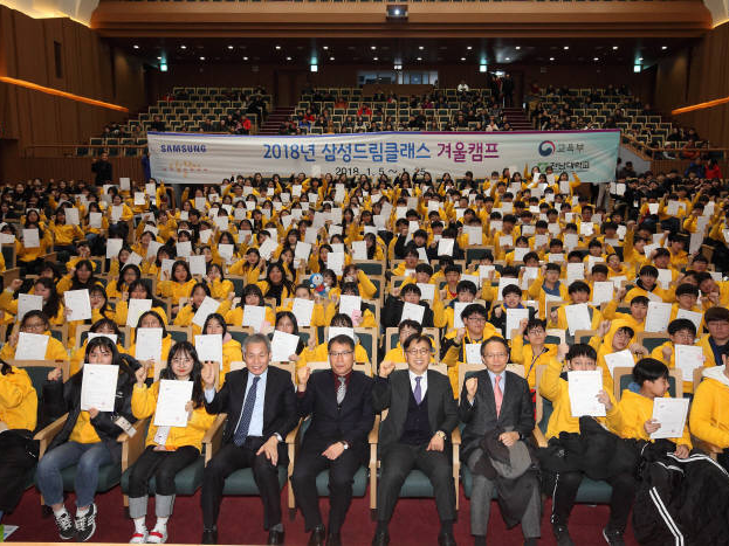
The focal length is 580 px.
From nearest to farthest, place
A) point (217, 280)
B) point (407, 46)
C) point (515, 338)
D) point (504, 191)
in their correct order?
point (515, 338) < point (217, 280) < point (504, 191) < point (407, 46)

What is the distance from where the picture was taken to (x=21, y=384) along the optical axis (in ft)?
12.8

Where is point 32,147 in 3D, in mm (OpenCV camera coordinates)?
(-8833, -3331, 15659)

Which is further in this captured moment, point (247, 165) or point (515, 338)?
point (247, 165)

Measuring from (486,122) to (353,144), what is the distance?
6081 millimetres

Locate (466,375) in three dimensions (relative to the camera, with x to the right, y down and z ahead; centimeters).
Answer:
(72, 73, 410)

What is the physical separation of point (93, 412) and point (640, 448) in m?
3.39

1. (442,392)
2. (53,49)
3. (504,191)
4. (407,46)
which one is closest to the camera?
(442,392)

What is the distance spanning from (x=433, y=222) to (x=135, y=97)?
1778 cm

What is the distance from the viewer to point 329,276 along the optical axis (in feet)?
20.9

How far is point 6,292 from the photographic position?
5.93m

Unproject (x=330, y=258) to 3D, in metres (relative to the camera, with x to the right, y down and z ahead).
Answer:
(-0.40, -0.17, 6.90)

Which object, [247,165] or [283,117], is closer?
[247,165]

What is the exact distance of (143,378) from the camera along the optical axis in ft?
12.7

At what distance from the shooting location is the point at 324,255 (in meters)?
7.34

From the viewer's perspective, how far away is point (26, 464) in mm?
3636

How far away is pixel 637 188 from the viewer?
37.2ft

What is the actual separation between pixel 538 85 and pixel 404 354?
68.4 ft

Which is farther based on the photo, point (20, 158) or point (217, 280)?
point (20, 158)

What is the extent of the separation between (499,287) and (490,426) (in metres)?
2.45

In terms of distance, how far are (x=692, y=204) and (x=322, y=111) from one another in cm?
1260

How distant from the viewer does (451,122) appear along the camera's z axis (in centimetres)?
1808

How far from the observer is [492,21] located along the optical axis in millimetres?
17268
